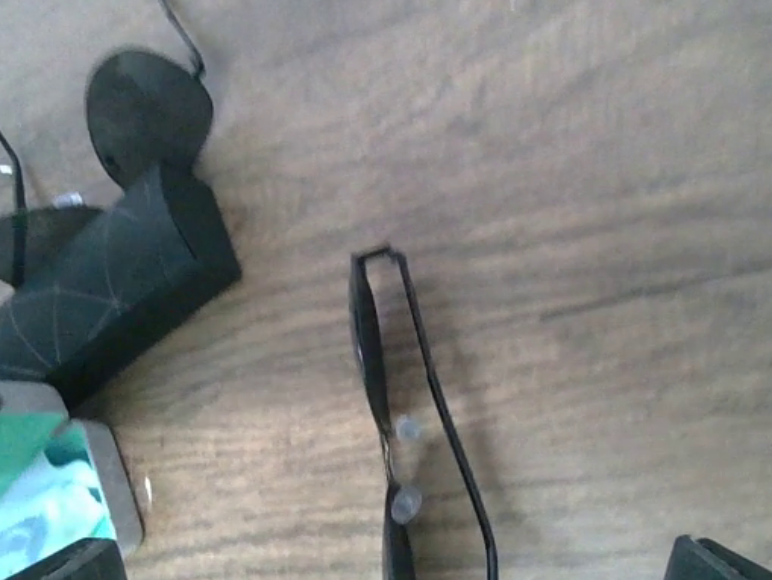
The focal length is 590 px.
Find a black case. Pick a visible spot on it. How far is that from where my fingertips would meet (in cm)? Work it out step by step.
Where the fingertips would meet: pixel (395, 575), depth ≈ 9.5 cm
Black case: pixel (153, 258), depth ≈ 23.8 cm
Forward = object depth - fingertip depth = 23.8 - 9.5 = 14.3 cm
Right of the fingertips ≈ -9.5 cm
Down from the fingertips ≈ -7.6 cm
Straight-line distance = sqrt(forward^2 + right^2 + down^2) = sqrt(14.3^2 + (-9.5)^2 + (-7.6)^2) = 18.8 cm
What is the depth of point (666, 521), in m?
0.171
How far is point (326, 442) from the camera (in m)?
0.228
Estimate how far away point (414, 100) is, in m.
0.230
